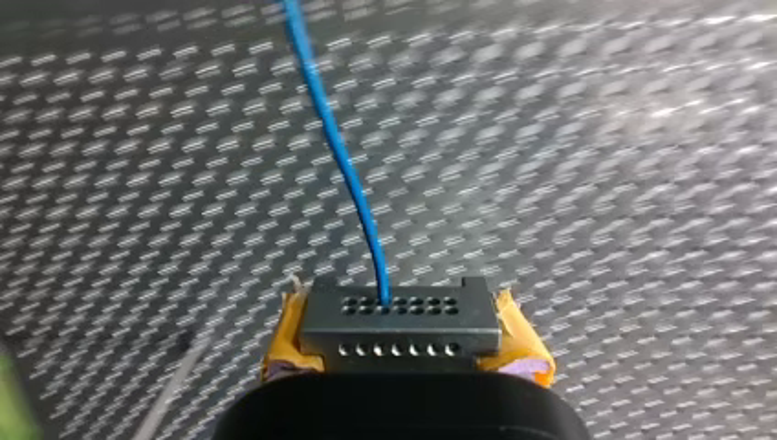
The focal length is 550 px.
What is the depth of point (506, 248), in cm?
31.4
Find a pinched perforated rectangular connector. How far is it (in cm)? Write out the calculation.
Location: (427, 334)
Edge pixels: (303, 324), (497, 324)
Apparent size = 497 - 303 = 194 px
Physical size: about 4.3 cm
Distance from the camera = focal length * physical size / apparent size = 550 * 4.3 / 194 = 12.2 cm
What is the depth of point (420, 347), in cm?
12.2
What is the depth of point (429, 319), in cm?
12.4
